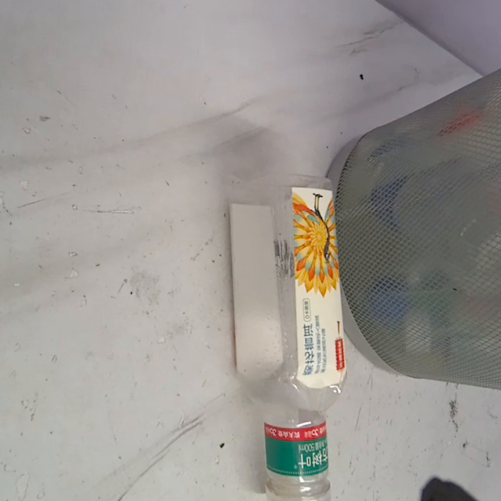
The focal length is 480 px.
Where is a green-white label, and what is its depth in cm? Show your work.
Pixel: (296, 447)
Endpoints: (266, 451), (327, 449)
Size in pixels = sqrt((327 - 266)^2 + (451 - 449)^2) = 61 px
Real size: about 3.7 cm
Depth = focal length * real size / size in pixels = 480 * 3.7 / 61 = 29.1 cm
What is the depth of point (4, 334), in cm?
25.3
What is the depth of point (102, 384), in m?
0.28
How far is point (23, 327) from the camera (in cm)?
25.9
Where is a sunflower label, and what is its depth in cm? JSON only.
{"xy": [314, 212], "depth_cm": 29.8}
